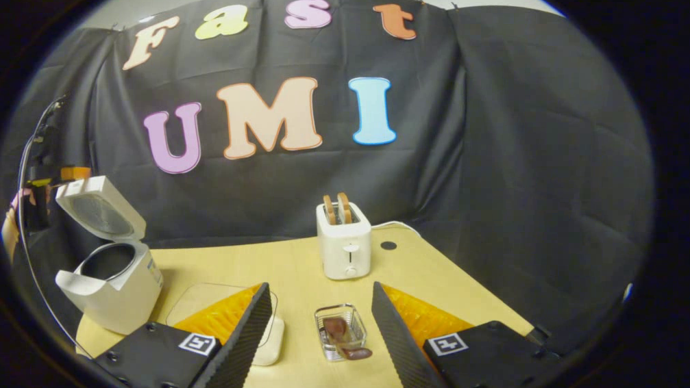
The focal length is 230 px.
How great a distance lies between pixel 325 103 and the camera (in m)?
0.743

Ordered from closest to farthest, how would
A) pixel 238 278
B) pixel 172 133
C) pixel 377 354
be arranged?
pixel 377 354, pixel 238 278, pixel 172 133

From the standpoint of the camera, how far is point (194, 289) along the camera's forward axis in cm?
42.7

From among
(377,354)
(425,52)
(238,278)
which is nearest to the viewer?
(377,354)

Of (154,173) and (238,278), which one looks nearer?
(238,278)

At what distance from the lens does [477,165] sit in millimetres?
839

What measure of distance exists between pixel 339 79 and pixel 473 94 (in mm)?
615

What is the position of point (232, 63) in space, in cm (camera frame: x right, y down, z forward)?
(-39.5, -54.8, 58.3)

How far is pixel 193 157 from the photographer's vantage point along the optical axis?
0.645 metres

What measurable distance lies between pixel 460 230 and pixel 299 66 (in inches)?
42.23

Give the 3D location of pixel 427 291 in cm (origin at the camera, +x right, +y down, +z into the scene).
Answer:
(21.1, 27.2, 46.9)

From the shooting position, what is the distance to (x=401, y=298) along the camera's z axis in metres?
0.115

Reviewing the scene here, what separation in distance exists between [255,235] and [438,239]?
829mm

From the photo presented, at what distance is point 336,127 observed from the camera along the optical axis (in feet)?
2.550

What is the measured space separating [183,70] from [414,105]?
36.97 inches

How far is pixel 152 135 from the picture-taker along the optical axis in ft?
1.853

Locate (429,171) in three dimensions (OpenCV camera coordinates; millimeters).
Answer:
(359, -109, 868)

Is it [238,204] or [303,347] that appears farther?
[238,204]

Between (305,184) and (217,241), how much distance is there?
0.463 meters

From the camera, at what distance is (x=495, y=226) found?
0.774 metres

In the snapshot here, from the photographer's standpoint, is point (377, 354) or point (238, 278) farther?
point (238, 278)

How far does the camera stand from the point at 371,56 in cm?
72.7

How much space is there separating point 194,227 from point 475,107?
4.415ft
